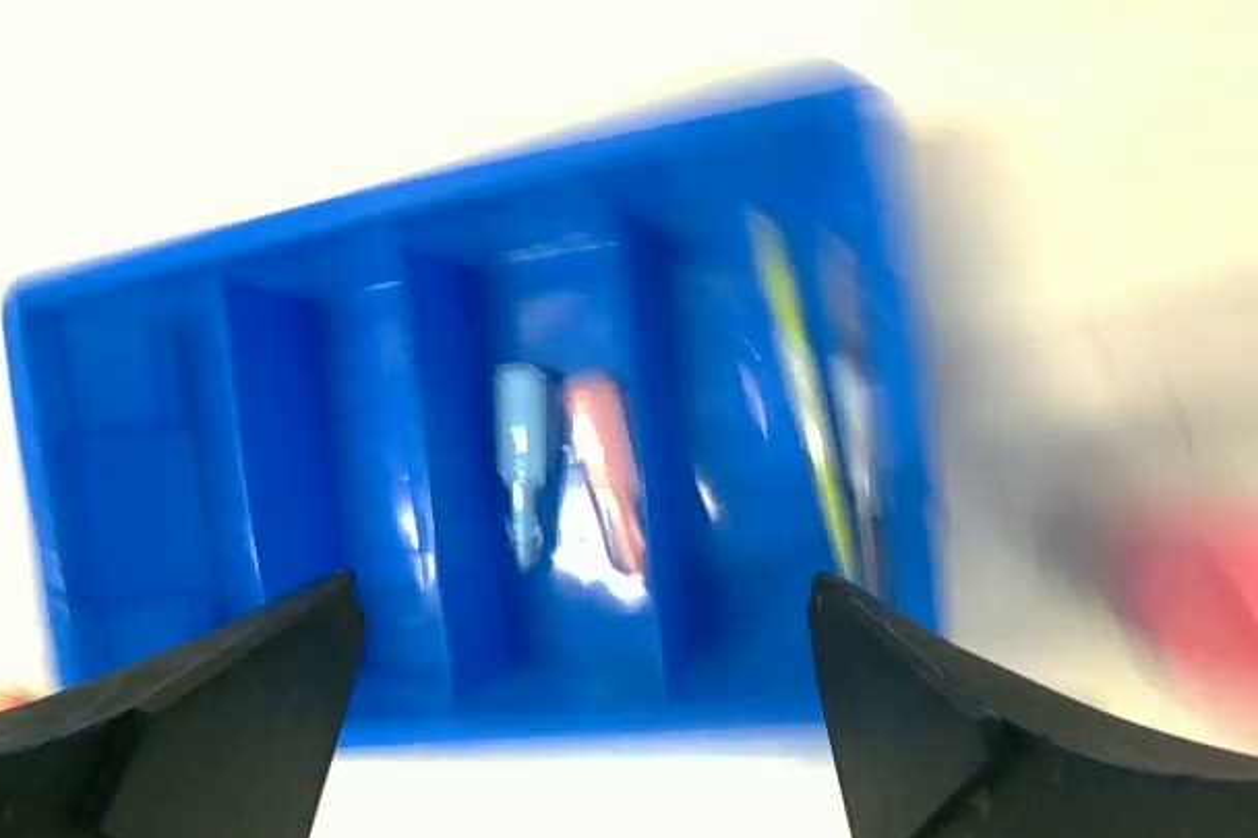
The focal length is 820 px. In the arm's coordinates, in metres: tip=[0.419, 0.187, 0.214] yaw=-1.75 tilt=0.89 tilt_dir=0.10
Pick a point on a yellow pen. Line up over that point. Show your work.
Yellow pen: at (776, 278)
Where the gripper would land: (756, 526)
Gap right in the picture: about 0.008 m
Gap up in the picture: about 0.099 m
Picture right, in the arm's axes = (cos(yaw), sin(yaw)) = (cos(-1.75), sin(-1.75)) = (-0.178, -0.984)
Picture up, in the arm's axes = (-sin(yaw), cos(yaw)) = (0.984, -0.178)
Move = gap right * picture right + gap up * picture up = 0.008 * (-0.178, -0.984) + 0.099 * (0.984, -0.178) = (0.096, -0.025) m
Goal = tip + move = (0.419, 0.187) + (0.096, -0.025) = (0.515, 0.162) m
Distance to move = sqrt(0.096^2 + (-0.025)^2) = 0.099 m
Lined up before the move (within 0.02 m)? 0.099 >= 0.02, so no
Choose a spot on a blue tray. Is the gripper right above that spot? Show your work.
Blue tray: at (253, 402)
Where the gripper would land: (756, 526)
Gap right in the picture: about -0.217 m
Gap up in the picture: about 0.052 m
Picture right, in the arm's axes = (cos(yaw), sin(yaw)) = (cos(-1.75), sin(-1.75)) = (-0.178, -0.984)
Picture up, in the arm's axes = (-sin(yaw), cos(yaw)) = (0.984, -0.178)
Move = gap right * picture right + gap up * picture up = -0.217 * (-0.178, -0.984) + 0.052 * (0.984, -0.178) = (0.090, 0.204) m
Goal = tip + move = (0.419, 0.187) + (0.090, 0.204) = (0.509, 0.391) m
Distance to move = sqrt(0.090^2 + 0.204^2) = 0.223 m
Lined up (within 0.02 m)? 0.223 >= 0.02, so no
